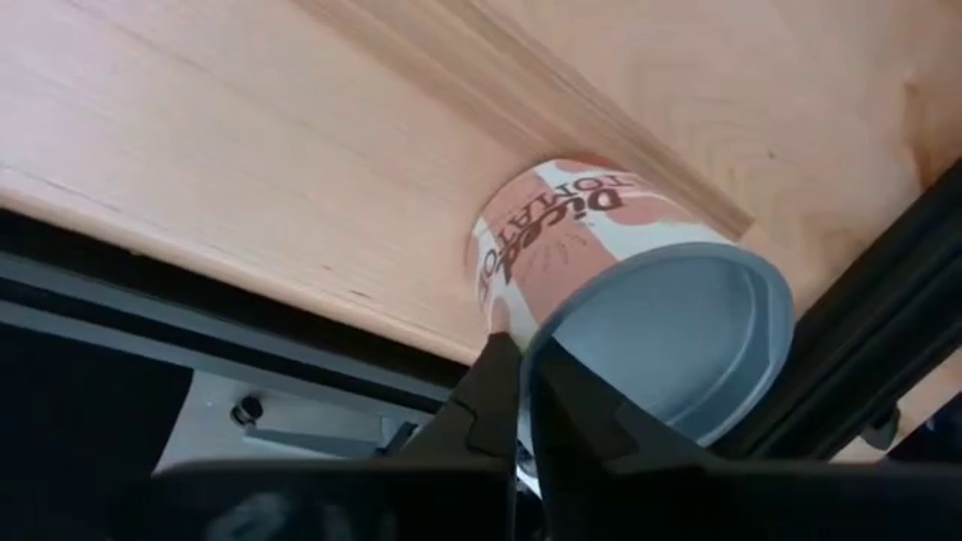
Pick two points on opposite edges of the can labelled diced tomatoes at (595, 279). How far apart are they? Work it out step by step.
Physical span ≈ 8.5 cm
Edge pixels: (474, 227), (783, 360)
Span in the image = sqrt((783 - 474)^2 + (360 - 227)^2) = 336 px
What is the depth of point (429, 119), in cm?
12.0
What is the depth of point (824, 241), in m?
0.181
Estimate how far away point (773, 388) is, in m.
0.214
